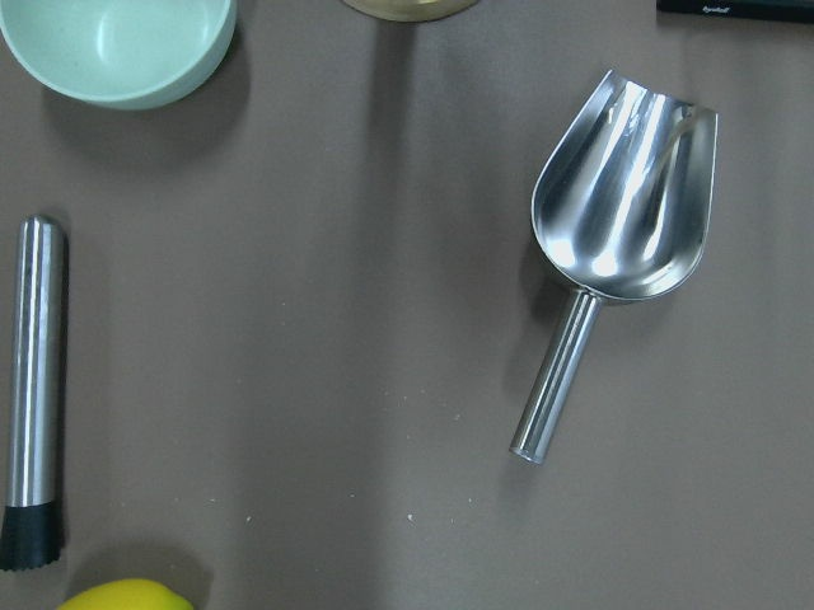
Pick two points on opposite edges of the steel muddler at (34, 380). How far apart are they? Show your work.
True size ≈ 20.9 cm
Endpoints: (31, 569), (37, 217)
Apparent size = sqrt((37 - 31)^2 + (569 - 217)^2) = 352 px
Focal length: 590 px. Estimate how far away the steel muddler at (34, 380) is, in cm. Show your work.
Depth = focal length * true size / apparent size = 590 * 20.9 / 352 = 35.0 cm
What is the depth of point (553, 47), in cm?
37.0
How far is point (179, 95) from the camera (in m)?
0.341
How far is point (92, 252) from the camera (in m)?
0.371
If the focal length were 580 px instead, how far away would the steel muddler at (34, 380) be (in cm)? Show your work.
Depth = focal length * true size / apparent size = 580 * 20.9 / 352 = 34.4 cm
